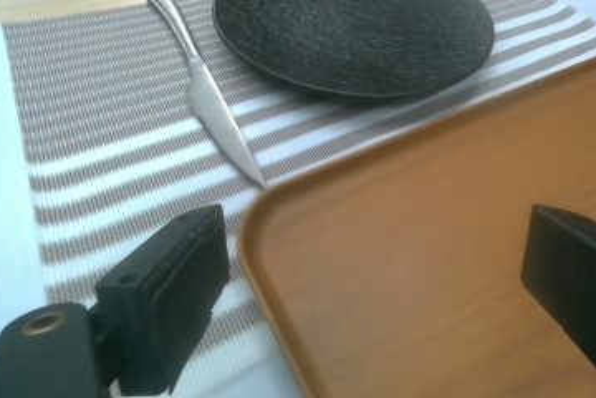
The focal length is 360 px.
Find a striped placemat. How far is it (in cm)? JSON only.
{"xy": [128, 166], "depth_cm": 19.6}
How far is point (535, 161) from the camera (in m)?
0.221
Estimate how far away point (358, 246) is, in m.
0.177
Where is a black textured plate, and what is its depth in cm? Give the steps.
Pixel: (379, 48)
Opposite edges: (232, 48), (490, 48)
Size in the image = 490 - 232 = 258 px
Physical size ~ 17.7 cm
Depth = focal length * physical size / size in the image = 360 * 17.7 / 258 = 24.7 cm
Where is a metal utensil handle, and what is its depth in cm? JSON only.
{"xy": [184, 35], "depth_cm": 26.2}
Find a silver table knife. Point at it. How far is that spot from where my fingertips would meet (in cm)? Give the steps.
Where the fingertips would meet: pixel (370, 223), depth ~ 11.4 cm
Silver table knife: pixel (206, 103), depth ~ 22.7 cm
Ahead = object depth - fingertip depth = 22.7 - 11.4 = 11.3 cm
Right of the fingertips ~ -9.4 cm
Down from the fingertips ~ -6.8 cm
Straight-line distance = sqrt(ahead**2 + right**2 + down**2) = sqrt(11.3**2 + (-9.4)**2 + (-6.8)**2) = 16.2 cm
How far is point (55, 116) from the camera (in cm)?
21.2
